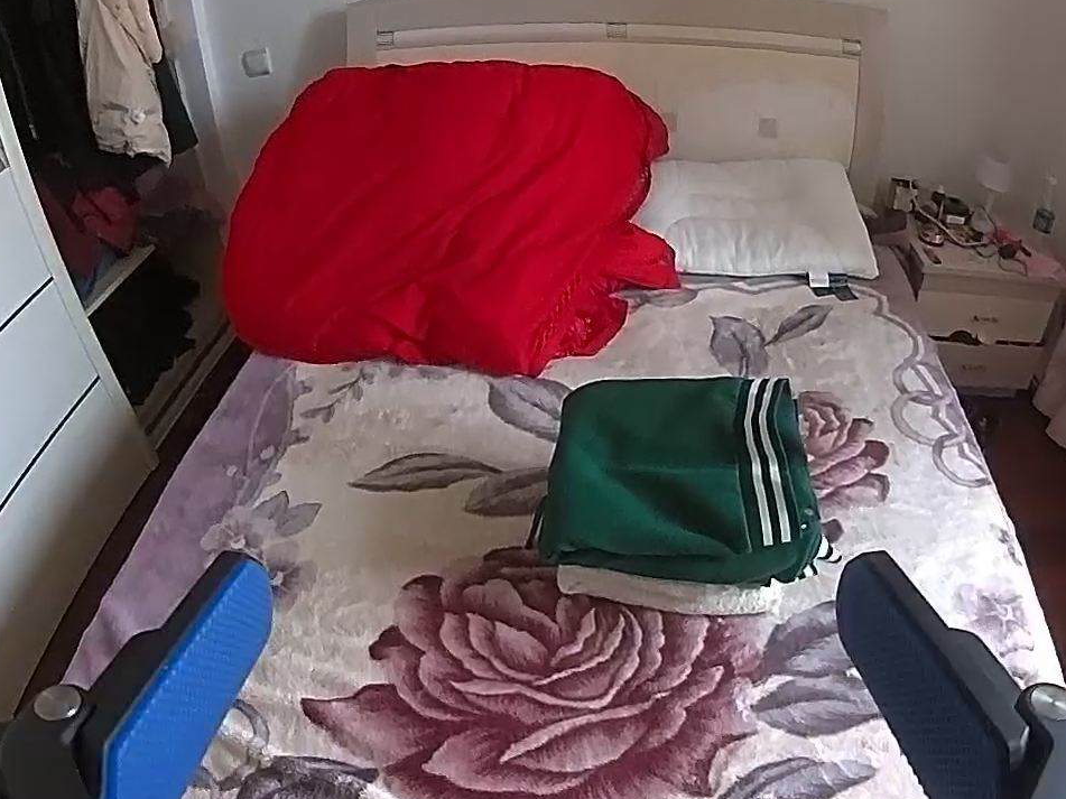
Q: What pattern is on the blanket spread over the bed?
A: It has a floral pattern with large roses and leaves.
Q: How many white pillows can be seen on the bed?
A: There is one white pillow.
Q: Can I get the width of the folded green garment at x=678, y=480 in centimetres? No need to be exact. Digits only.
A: 26
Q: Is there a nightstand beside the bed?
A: Yes, there is.
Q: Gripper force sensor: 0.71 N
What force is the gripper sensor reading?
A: 0.71 N
